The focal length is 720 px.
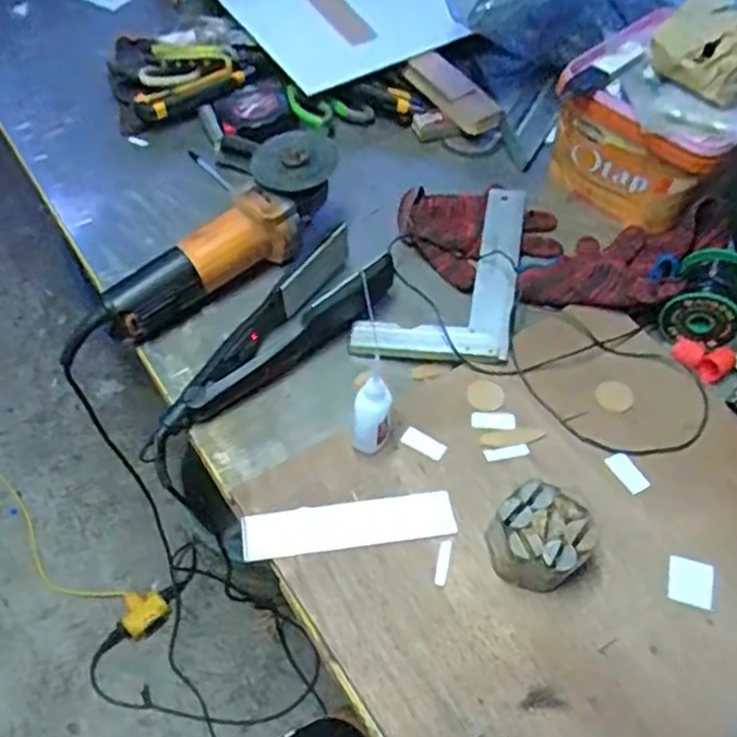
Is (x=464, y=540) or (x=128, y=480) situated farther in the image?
(x=128, y=480)

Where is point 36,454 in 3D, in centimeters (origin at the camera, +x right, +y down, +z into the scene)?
(-68.4, 17.6, 142.6)

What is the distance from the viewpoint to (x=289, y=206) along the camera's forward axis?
2.436 ft

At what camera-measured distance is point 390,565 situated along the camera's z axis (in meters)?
0.565

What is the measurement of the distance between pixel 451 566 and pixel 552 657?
0.328ft

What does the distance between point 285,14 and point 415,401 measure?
590 millimetres

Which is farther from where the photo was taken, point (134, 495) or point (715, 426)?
point (134, 495)

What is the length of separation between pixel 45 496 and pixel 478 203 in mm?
1031

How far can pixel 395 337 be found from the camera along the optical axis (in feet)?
2.298

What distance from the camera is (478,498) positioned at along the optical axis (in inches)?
23.75

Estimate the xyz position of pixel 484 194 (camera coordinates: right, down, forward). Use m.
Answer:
(0.131, -0.195, 0.864)

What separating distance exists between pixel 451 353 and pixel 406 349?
4.3 centimetres

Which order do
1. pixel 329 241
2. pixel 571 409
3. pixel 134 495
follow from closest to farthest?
pixel 571 409, pixel 329 241, pixel 134 495

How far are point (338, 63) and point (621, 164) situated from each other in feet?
1.282

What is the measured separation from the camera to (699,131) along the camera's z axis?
0.741 metres

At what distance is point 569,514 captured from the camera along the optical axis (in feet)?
1.785

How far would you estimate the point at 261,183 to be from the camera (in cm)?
74.0

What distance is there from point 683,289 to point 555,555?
0.315 meters

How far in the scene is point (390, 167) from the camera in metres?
0.899

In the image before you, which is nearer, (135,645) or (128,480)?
(135,645)

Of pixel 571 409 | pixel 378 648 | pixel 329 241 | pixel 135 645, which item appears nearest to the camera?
pixel 378 648

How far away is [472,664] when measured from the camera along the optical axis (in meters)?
0.523

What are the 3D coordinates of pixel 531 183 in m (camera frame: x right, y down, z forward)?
(0.187, -0.210, 0.880)
